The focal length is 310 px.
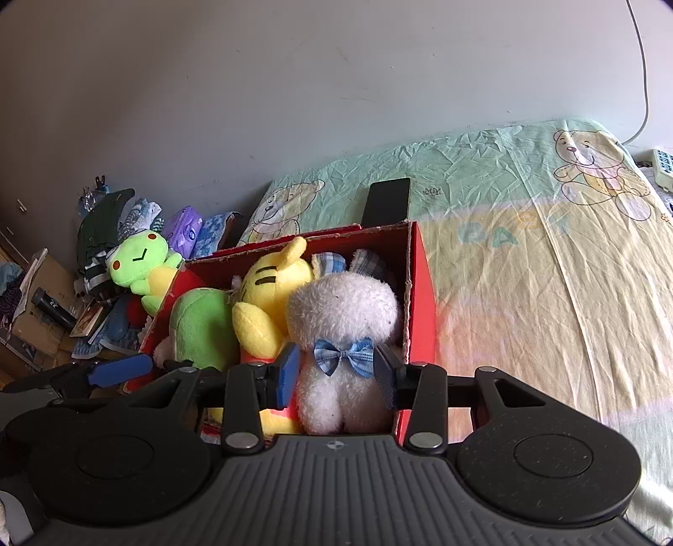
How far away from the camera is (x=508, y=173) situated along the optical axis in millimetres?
436

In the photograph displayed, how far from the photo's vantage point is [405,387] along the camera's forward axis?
9.6 cm

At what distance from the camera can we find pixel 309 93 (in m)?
0.559

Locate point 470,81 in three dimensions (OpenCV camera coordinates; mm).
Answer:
(253, -364, 475)

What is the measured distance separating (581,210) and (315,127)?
52.7 centimetres

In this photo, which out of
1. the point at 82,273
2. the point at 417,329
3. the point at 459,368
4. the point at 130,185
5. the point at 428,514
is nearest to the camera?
the point at 428,514

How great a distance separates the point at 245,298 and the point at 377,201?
317 millimetres

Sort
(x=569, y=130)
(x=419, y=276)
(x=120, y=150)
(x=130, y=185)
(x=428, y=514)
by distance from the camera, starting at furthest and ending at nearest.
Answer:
(x=130, y=185)
(x=120, y=150)
(x=569, y=130)
(x=419, y=276)
(x=428, y=514)

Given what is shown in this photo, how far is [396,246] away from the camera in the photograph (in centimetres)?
27.7

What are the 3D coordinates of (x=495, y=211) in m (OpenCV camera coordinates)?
(0.225, -0.088, 0.400)

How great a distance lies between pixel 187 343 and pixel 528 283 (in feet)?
1.173

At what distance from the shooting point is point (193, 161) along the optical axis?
2.383ft

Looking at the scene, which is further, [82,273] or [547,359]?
[82,273]

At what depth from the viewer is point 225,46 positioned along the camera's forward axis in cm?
48.3

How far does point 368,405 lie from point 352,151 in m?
0.579

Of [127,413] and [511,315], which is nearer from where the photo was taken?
[127,413]

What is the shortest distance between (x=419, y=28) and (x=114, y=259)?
2.340 feet

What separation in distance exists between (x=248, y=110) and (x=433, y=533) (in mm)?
722

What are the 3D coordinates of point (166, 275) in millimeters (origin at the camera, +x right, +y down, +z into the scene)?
(-333, 5, 549)

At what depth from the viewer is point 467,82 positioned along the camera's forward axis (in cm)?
47.8

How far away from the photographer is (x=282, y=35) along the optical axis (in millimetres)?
461

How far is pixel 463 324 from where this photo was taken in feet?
1.045

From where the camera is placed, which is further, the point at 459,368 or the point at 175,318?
the point at 459,368
